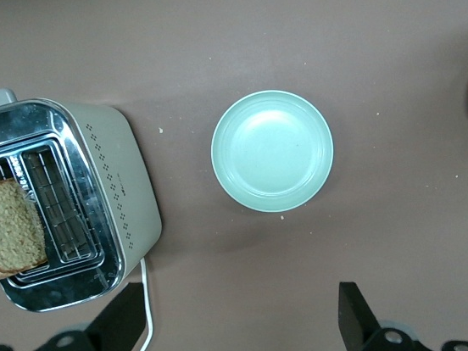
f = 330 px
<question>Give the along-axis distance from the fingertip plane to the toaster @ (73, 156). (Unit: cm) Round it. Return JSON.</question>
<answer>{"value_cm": 21}</answer>
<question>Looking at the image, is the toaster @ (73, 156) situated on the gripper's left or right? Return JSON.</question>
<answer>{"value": "left"}</answer>
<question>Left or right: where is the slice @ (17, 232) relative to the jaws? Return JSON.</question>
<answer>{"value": "left"}</answer>
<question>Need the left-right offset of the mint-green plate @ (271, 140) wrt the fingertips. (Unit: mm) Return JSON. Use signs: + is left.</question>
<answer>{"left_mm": -23}</answer>
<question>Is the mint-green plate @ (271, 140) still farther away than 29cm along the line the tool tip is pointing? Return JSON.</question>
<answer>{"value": true}</answer>
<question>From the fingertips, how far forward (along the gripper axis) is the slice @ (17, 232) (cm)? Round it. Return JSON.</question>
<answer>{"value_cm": 21}</answer>
